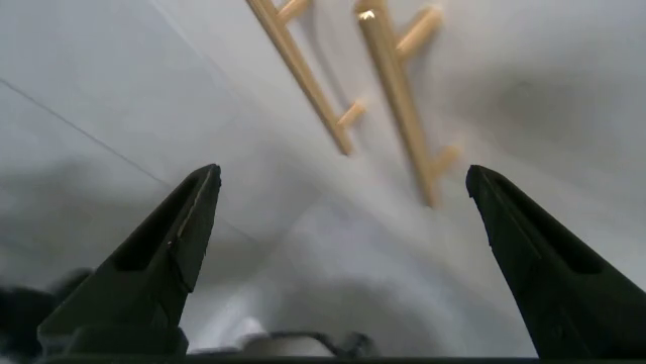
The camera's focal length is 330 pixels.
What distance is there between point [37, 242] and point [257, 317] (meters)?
About 0.487 m, straight-line.
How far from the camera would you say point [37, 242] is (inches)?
Roughly 20.6 in.
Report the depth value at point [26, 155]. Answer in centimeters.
Point [26, 155] sits about 45.7 cm away.
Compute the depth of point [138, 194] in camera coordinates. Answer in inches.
I'd say 23.0 in.
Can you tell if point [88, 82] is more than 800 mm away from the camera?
nope
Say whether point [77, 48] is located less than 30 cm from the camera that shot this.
nope
